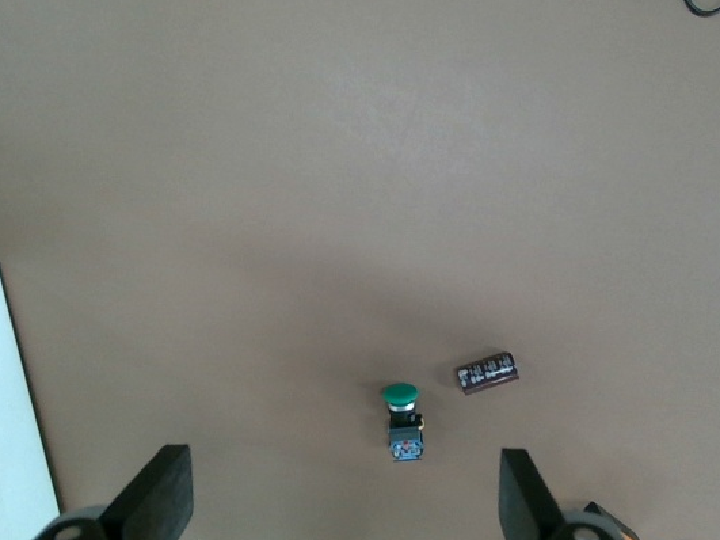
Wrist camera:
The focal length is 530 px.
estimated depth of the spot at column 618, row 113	52.2 centimetres
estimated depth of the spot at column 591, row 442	57.7 centimetres
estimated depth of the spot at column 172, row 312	59.6 centimetres
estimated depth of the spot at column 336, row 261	57.1 centimetres
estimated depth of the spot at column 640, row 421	56.9 centimetres
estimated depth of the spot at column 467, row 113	53.6 centimetres
